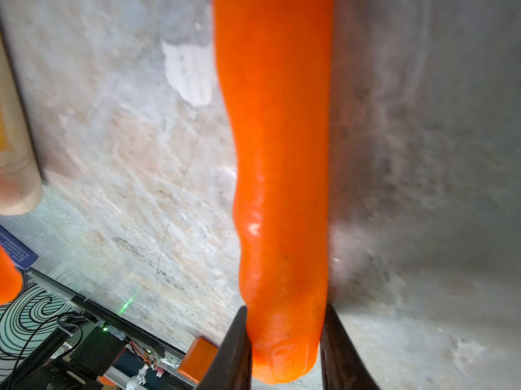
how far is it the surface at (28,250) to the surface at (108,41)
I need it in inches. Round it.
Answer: 17 in
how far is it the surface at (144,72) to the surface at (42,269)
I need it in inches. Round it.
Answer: 22 in
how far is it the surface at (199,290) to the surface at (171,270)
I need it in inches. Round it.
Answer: 1 in
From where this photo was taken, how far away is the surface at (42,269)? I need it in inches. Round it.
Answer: 18 in
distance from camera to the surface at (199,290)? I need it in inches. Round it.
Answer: 6 in
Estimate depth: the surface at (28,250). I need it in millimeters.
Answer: 357 mm
